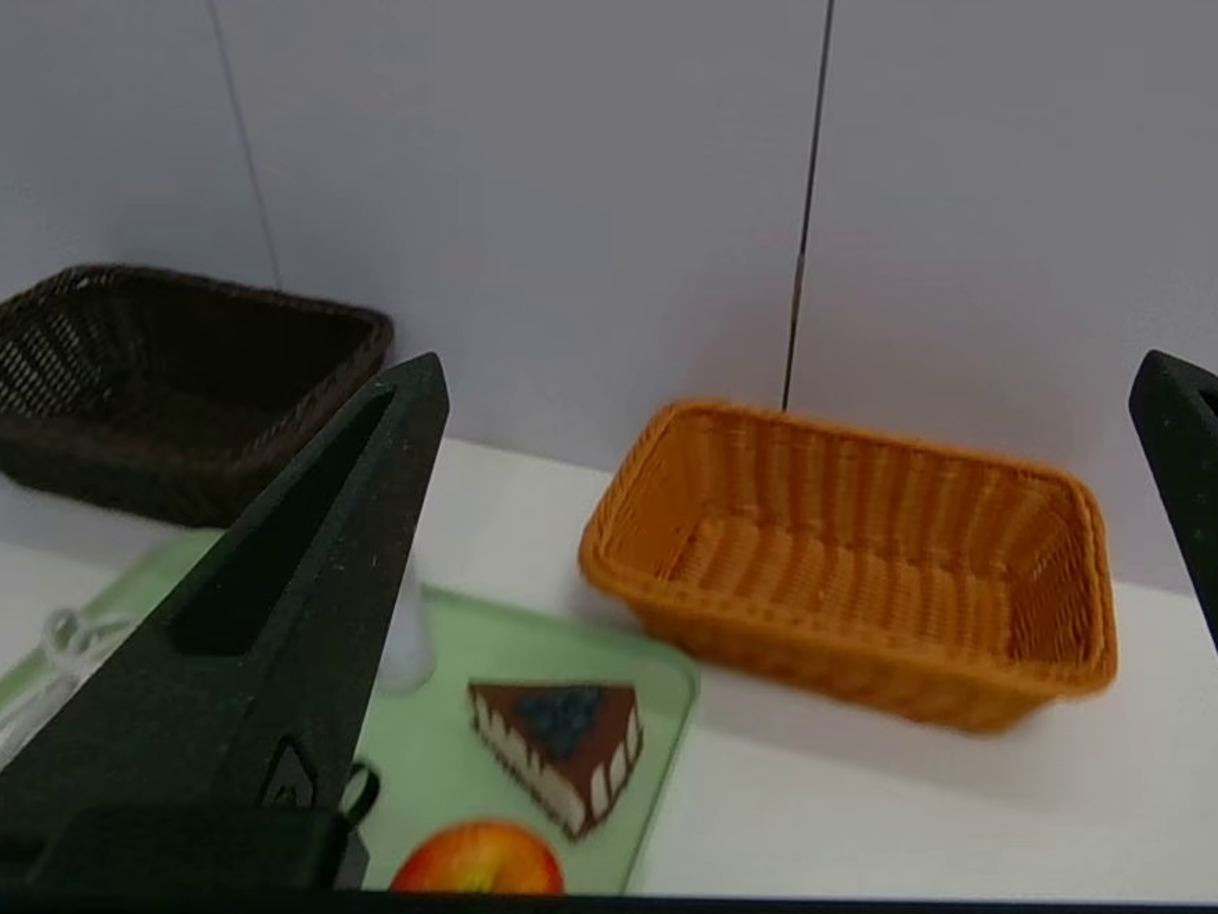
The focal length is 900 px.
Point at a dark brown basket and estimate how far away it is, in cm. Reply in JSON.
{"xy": [143, 382], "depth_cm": 74.6}
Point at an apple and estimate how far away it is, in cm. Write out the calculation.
Position in the image: (482, 856)
Endpoints: (411, 855), (555, 857)
Apparent size = sqrt((555 - 411)^2 + (857 - 855)^2) = 144 px
True size ≈ 5.9 cm
Distance from the camera = focal length * true size / apparent size = 900 * 5.9 / 144 = 36.9 cm
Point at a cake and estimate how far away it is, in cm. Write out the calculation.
Position in the image: (563, 731)
Endpoints: (554, 821), (556, 685)
Apparent size = sqrt((556 - 554)^2 + (821 - 685)^2) = 136 px
True size ≈ 6.5 cm
Distance from the camera = focal length * true size / apparent size = 900 * 6.5 / 136 = 43.0 cm
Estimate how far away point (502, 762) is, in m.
0.473
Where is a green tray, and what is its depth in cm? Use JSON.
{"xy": [513, 645], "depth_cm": 54.5}
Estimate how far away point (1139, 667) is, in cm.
56.3
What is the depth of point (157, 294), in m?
0.703
